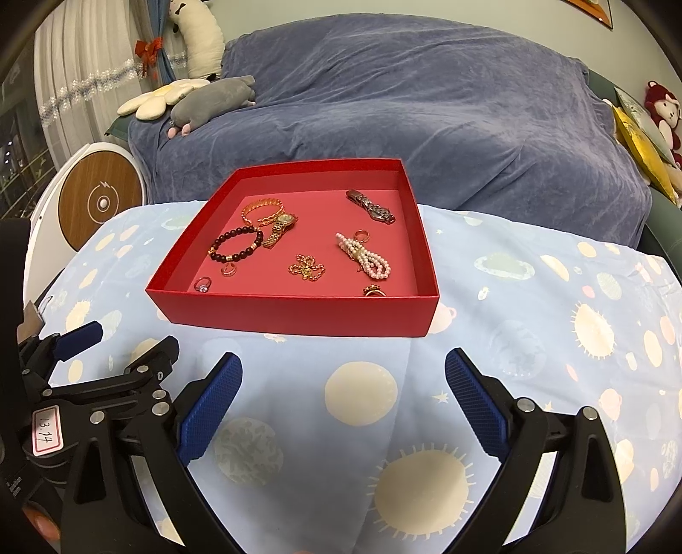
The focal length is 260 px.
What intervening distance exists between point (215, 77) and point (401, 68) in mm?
1183

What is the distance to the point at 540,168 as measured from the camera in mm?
566

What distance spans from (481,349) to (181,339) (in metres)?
0.261

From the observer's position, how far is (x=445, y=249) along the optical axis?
0.850 feet

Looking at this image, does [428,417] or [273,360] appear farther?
[273,360]

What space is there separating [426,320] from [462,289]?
66 mm

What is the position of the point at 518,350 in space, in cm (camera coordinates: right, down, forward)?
(14.4, 6.0, 17.1)

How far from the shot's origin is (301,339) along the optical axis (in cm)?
20.5

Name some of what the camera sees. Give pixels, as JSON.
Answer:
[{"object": "gold ring", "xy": [375, 292]}, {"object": "small ring", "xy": [362, 235]}]

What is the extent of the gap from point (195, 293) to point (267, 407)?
0.100 m

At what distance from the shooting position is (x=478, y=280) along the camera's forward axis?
22.4cm

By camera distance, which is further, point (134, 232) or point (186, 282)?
point (134, 232)

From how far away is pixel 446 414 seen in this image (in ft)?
0.499

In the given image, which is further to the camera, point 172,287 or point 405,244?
point 405,244

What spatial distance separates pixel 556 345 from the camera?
0.168 metres

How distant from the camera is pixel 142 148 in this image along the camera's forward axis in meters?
0.821

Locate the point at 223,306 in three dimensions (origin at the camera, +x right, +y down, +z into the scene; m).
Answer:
(-0.090, 0.023, 0.185)

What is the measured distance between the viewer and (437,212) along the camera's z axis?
308 millimetres
